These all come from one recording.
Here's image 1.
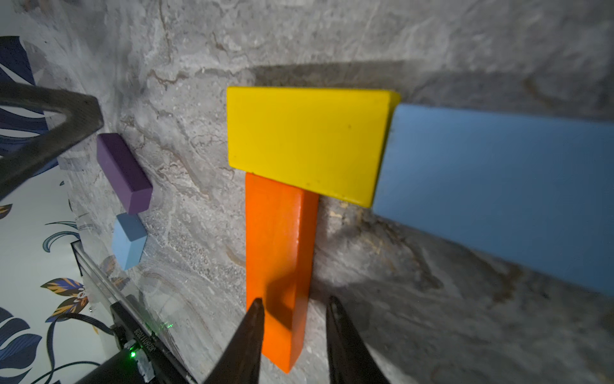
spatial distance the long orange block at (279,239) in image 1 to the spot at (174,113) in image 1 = 102 mm
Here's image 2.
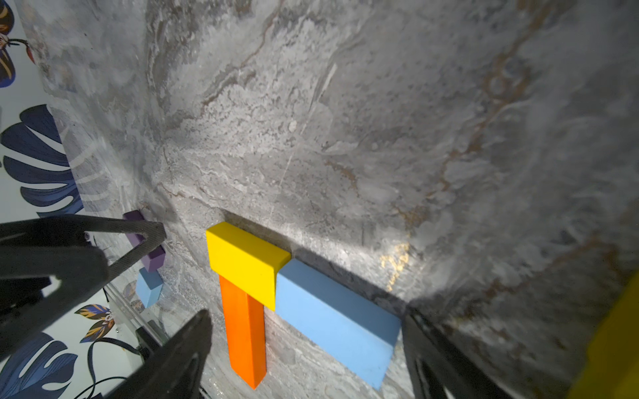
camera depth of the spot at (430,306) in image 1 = 74 mm
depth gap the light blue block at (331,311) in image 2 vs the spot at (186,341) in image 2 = 24 mm
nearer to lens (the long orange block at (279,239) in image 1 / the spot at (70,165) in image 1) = the long orange block at (279,239) in image 1
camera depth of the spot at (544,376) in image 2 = 74 mm
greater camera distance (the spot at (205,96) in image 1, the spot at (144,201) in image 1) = the spot at (144,201) in image 1
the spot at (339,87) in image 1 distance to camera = 74 mm
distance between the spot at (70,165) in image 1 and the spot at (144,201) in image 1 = 242 mm
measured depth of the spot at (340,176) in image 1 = 64 mm
